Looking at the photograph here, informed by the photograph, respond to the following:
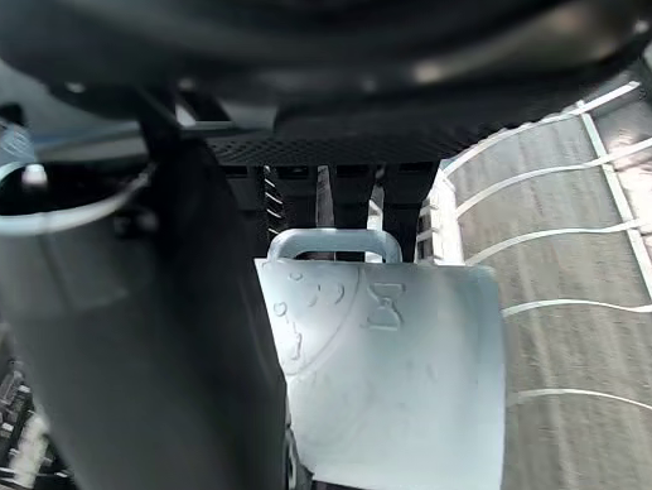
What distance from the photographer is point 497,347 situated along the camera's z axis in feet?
0.316

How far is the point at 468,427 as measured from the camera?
9.0 centimetres

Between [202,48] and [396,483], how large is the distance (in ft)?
0.309

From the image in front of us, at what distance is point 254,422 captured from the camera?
0.204 ft

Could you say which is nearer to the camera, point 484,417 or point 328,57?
point 328,57

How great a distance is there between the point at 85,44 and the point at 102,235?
2.2cm

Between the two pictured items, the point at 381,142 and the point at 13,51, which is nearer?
the point at 13,51

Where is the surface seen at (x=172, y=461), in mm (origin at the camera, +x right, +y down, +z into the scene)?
(-22, 32, 54)

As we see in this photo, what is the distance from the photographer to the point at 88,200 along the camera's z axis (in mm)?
48

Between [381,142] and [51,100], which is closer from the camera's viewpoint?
[51,100]

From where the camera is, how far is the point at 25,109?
0.049 m

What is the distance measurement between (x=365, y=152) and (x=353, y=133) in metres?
0.015

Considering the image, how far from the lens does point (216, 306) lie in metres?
0.056

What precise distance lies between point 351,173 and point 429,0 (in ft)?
0.234

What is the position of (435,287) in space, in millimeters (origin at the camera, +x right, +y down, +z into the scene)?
(31, 12, 107)

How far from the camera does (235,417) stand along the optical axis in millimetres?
59

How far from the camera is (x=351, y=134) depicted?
0.071 metres

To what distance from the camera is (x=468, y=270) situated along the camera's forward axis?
0.107 meters

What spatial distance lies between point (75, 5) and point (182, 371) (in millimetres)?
46

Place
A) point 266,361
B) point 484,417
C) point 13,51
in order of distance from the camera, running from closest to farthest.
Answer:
point 13,51 < point 266,361 < point 484,417

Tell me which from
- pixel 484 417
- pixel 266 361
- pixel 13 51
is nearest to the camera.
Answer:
pixel 13 51

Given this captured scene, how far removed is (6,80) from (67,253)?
2.3 cm

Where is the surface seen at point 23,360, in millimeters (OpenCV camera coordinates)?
(-39, 15, 48)
